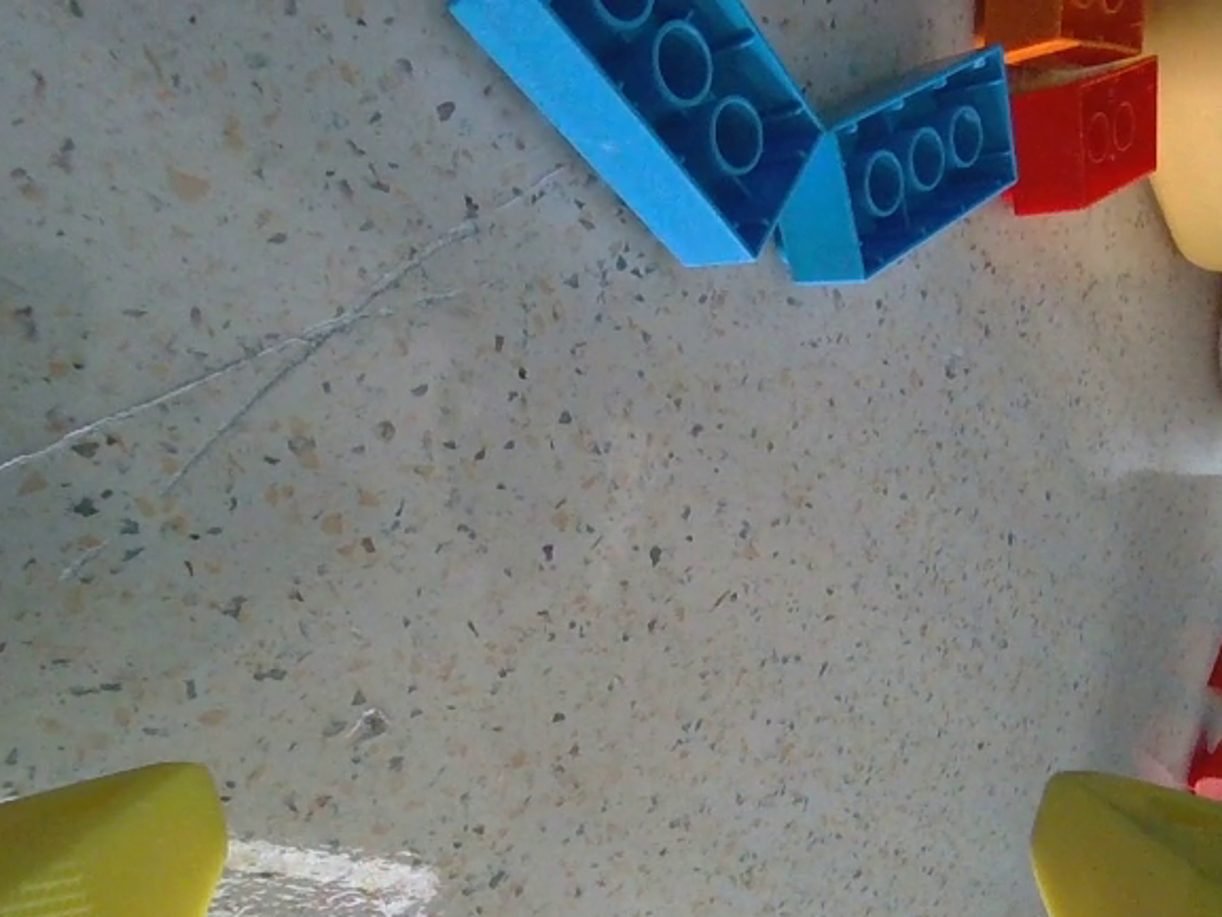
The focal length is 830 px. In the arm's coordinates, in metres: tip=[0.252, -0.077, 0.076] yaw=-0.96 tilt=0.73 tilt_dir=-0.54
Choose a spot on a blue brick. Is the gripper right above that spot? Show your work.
Blue brick: pixel (672, 96)
Where the gripper would land: (385, 645)
Error right in the picture ≈ 0.045 m
Error up in the picture ≈ 0.092 m
Picture right, in the arm's axes = (cos(yaw), sin(yaw)) = (cos(-0.96), sin(-0.96)) = (0.574, -0.819)
Picture up, in the arm's axes = (-sin(yaw), cos(yaw)) = (0.819, 0.574)
Move = error right * picture right + error up * picture up = 0.045 * (0.574, -0.819) + 0.092 * (0.819, 0.574) = (0.101, 0.016) m
Target = tip + move = (0.252, -0.077) + (0.101, 0.016) = (0.353, -0.061) m
Distance to move = sqrt(0.101^2 + 0.016^2) = 0.102 m
Lined up (within 0.02 m)? 0.102 >= 0.02, so no
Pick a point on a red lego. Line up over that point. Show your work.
Red lego: pixel (1083, 128)
Where the gripper would land: (385, 645)
Error right in the picture ≈ 0.188 m
Error up in the picture ≈ 0.108 m
Picture right, in the arm's axes = (cos(yaw), sin(yaw)) = (cos(-0.96), sin(-0.96)) = (0.574, -0.819)
Picture up, in the arm's axes = (-sin(yaw), cos(yaw)) = (0.819, 0.574)
Move = error right * picture right + error up * picture up = 0.188 * (0.574, -0.819) + 0.108 * (0.819, 0.574) = (0.196, -0.092) m
Target = tip + move = (0.252, -0.077) + (0.196, -0.092) = (0.448, -0.169) m
Distance to move = sqrt(0.196^2 + (-0.092)^2) = 0.217 m
Lined up already (within 0.02 m)? 0.217 >= 0.02, so no
